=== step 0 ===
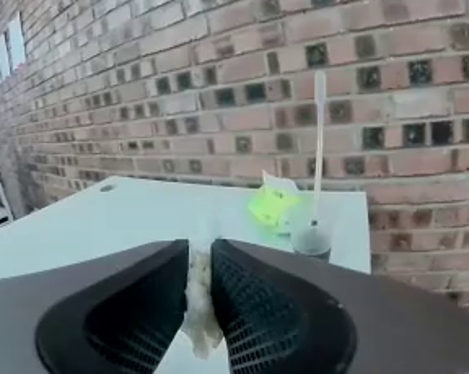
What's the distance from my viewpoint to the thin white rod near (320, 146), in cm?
Approximately 36.3 cm.
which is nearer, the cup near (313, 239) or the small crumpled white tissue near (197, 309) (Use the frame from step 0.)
The small crumpled white tissue is nearer the lens.
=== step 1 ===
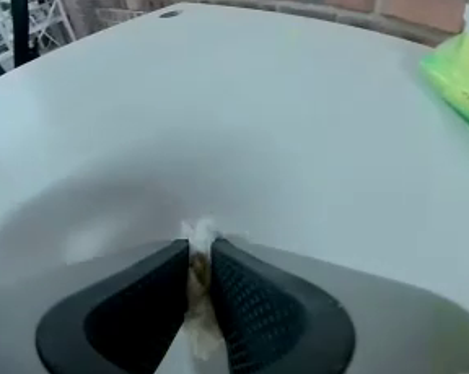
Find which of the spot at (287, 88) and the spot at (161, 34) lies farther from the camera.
The spot at (161, 34) is farther.
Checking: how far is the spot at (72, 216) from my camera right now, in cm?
That's 14.8 cm.
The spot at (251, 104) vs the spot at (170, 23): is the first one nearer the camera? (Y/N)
Y
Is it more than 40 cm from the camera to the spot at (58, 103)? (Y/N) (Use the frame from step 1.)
N
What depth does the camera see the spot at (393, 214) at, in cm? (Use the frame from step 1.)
About 13.4 cm from the camera.
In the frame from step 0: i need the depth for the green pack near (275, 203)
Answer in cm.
Roughly 45.5 cm from the viewpoint.
